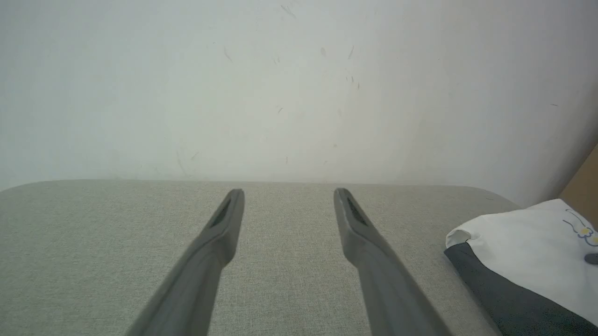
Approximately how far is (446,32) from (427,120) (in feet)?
0.69

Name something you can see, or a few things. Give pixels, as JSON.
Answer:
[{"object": "garment", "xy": [523, 243]}]

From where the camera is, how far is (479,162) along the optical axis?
71.0 centimetres

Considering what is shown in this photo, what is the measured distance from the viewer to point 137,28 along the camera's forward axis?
0.42 metres

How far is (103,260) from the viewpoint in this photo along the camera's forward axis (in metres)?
0.24

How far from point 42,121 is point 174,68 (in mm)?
316

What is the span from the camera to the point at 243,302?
220 mm

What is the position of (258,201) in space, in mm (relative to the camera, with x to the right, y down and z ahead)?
(-65, 66, 382)

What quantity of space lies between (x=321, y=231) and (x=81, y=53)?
556 millimetres

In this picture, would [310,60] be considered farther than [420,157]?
No

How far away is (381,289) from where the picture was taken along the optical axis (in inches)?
2.38

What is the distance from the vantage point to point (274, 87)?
506 millimetres

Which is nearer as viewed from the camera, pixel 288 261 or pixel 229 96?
pixel 288 261

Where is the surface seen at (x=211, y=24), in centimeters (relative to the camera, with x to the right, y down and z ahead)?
(-16.5, -26.5, 43.3)

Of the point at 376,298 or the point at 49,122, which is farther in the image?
the point at 49,122

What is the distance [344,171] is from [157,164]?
18.82 inches

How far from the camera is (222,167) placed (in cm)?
57.9

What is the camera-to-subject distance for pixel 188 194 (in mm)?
386
